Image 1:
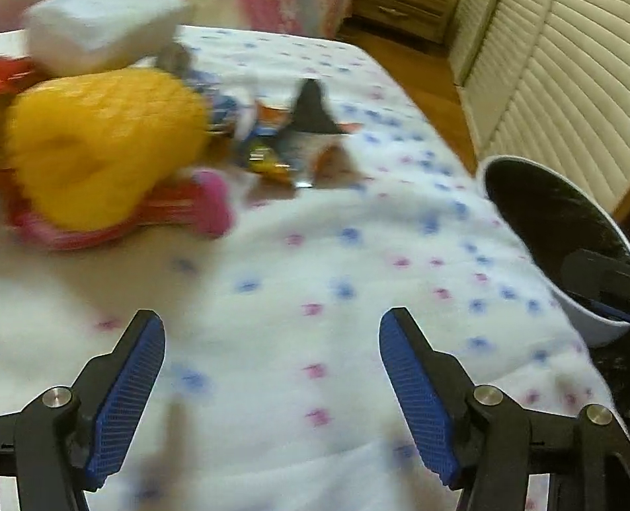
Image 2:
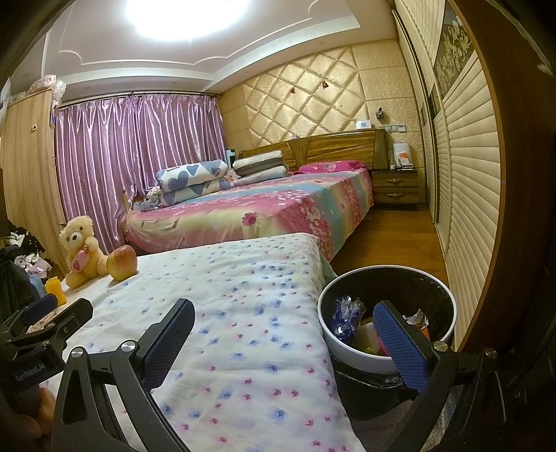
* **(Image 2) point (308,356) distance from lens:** 0.173 m
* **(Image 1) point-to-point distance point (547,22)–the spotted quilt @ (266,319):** 1.260 m
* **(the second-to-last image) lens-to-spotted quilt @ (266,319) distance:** 0.175 m
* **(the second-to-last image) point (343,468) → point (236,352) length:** 0.061 m
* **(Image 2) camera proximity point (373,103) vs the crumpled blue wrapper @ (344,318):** the crumpled blue wrapper @ (344,318)
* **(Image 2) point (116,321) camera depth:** 0.247 m
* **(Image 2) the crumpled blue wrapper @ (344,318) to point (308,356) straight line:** 0.090 m
